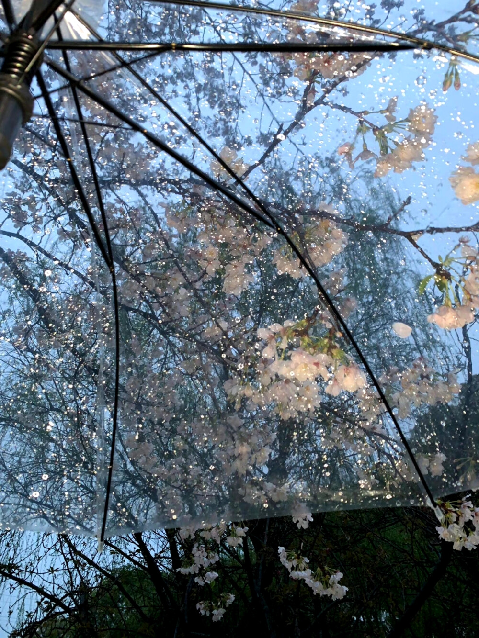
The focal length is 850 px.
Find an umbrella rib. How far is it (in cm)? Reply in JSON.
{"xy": [115, 298], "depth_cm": 83.8}
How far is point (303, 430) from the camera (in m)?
0.826
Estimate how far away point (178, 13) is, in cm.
79.3
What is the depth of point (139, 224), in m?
0.862
